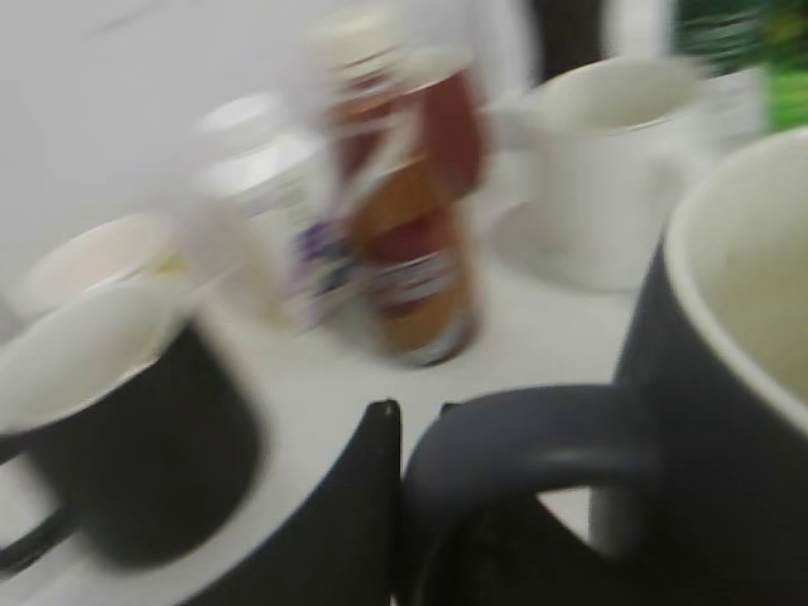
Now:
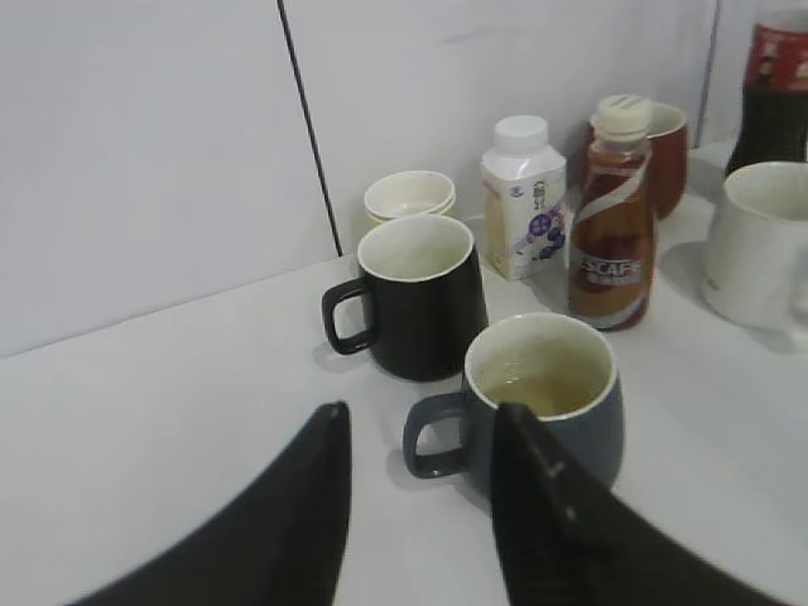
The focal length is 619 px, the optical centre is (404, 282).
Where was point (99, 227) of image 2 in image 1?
out of view
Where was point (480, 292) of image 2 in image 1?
[230, 379]
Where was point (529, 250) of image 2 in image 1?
[309, 284]
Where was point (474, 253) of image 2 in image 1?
[190, 322]
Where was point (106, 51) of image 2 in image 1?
out of view
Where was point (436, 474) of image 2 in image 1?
out of view
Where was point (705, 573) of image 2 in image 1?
on the gripper
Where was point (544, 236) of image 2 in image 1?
[325, 257]
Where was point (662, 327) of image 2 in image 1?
[511, 332]
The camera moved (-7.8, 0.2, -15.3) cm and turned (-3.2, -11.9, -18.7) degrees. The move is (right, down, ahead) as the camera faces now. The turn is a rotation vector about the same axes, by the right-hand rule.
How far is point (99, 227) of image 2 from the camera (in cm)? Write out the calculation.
Match in image 1: out of view, so can't triangulate
Estimated depth: about 48.4 cm
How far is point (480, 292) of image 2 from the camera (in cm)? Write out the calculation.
Match in image 1: (230, 379)
Lens distortion: small
Corrected for the turn = (230, 379) rotated by (3.2, 11.9, 18.7) degrees = (346, 303)
Shift in x = 346 - 480 = -134 px
Pixels from centre = 346 - 404 = -58 px
Depth = (focal length * move right - pixels from centre * move ahead) / shift = (619 * (-7.8) - (-58) * (-15.3)) / (-134) = (-4828.2 - 887.4) / (-134) = -5715.6 / (-134) = 42.7 cm
